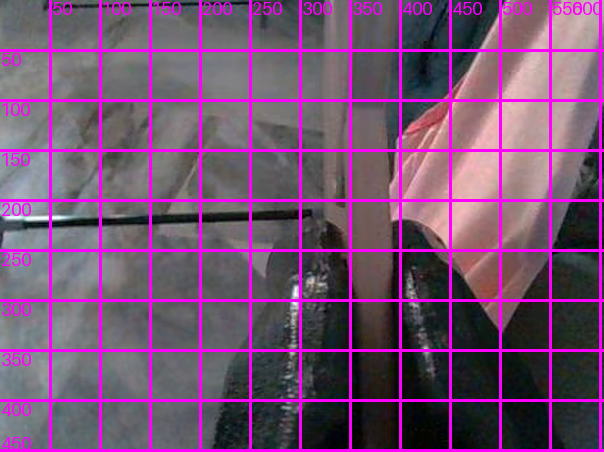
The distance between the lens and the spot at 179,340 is 0.776m.
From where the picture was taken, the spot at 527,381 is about 0.061m away.
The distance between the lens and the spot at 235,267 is 0.858m.
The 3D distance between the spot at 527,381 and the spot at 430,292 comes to 0.015m.
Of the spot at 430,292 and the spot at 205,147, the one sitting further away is the spot at 205,147.
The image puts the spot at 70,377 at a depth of 0.726m.
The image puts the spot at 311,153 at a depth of 1.020m.
